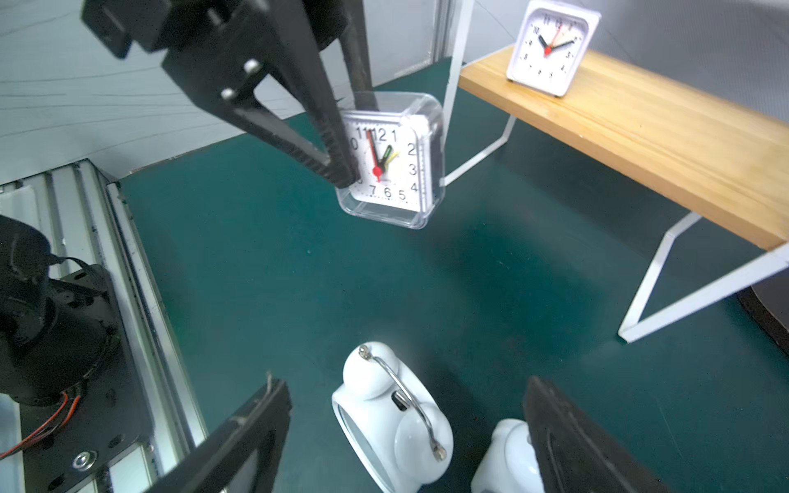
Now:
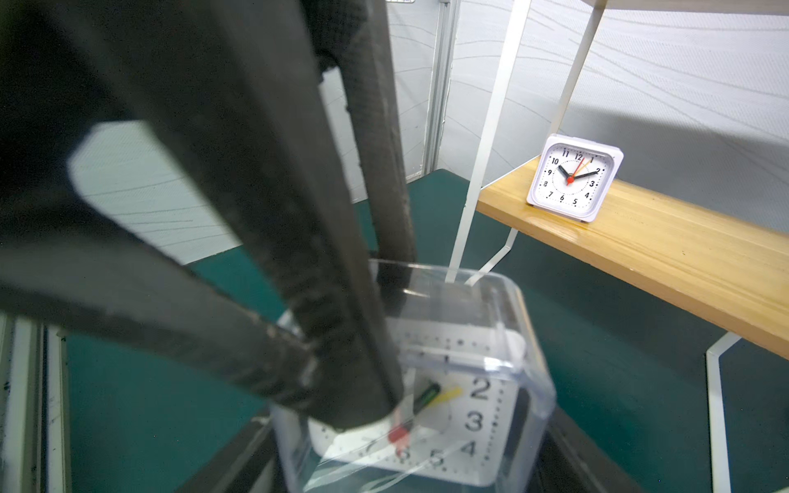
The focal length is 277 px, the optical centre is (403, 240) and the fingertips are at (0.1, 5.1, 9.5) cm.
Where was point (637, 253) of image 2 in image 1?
[595, 125]
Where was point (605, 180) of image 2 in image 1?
[579, 49]
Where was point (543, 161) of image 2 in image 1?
[523, 30]
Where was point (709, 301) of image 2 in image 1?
[641, 164]
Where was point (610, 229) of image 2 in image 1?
[580, 104]
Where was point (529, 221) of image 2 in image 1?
[508, 97]
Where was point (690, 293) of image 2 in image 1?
[626, 156]
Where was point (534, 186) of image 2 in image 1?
[514, 59]
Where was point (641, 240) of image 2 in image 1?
[605, 113]
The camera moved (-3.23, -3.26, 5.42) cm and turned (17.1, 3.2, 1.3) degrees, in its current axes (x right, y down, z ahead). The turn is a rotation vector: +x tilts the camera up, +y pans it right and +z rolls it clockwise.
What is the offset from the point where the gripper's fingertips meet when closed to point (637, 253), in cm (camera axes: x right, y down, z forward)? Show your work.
Match in image 1: (595, 125)
Lens distortion: small
Without the rotation = (595, 125) rotated by (-17.1, -3.2, -1.3) degrees = (559, 212)
Shift in x = 559 - 637 = -78 px
Pixels from centre = 559 - 403 = 156 px
Depth = (focal length · move right - pixels from centre · move ahead) / shift = (277 · (-3.23) - 156 · 5.42) / (-78) = (-894.71 - 845.52) / (-78) = -1740.23 / (-78) = 22.3 cm
Right of the camera = (x - centre x) · depth / focal length = (637 - 403) · 22.3 / 277 = 18.8 cm
Down from the camera = (y - centre y) · depth / focal length = (253 - 240) · 22.3 / 277 = 1.0 cm
From the fingertips = (right, down, depth) - fingertips = (18.8, 1.0, 22.3) - (0.1, 5.1, 9.5) = (18.7, -4.1, 12.8) cm
Would closing now pinch that exact spot? no
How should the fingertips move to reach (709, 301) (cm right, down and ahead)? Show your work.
Match in image 1: (641, 164)
Lens distortion: small
Without the rotation = (641, 164) rotated by (-17.1, -3.2, -1.3) degrees = (607, 245)
Shift in x = 607 - 709 = -102 px
Pixels from centre = 607 - 403 = 204 px
Depth = (focal length · move right - pixels from centre · move ahead) / shift = (277 · (-3.23) - 204 · 5.42) / (-102) = (-894.71 - 1105.68) / (-102) = -2000.39 / (-102) = 19.6 cm
Right of the camera ≈ 21.7 cm
Down from the camera ≈ 4.1 cm
From the fingertips = (right, down, depth) - fingertips = (21.7, 4.1, 19.6) - (0.1, 5.1, 9.5) = (21.6, -1.0, 10.1) cm
Would closing now pinch that exact spot? no
